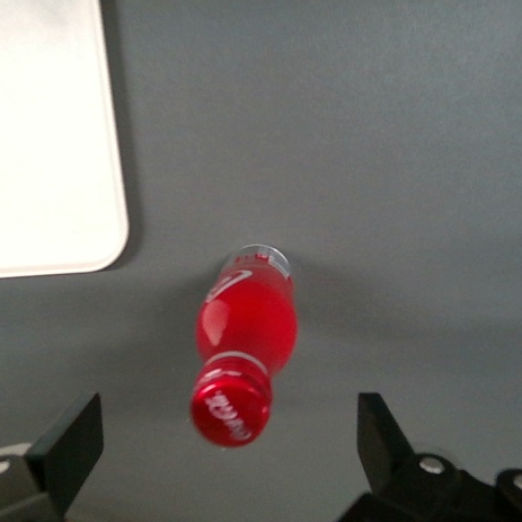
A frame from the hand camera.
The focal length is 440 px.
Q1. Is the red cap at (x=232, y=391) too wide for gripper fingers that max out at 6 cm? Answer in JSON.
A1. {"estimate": false}

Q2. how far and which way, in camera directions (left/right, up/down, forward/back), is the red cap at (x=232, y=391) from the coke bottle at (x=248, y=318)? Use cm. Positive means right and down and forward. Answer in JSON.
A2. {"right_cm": -0.5, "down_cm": 1.7, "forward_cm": -4.9}

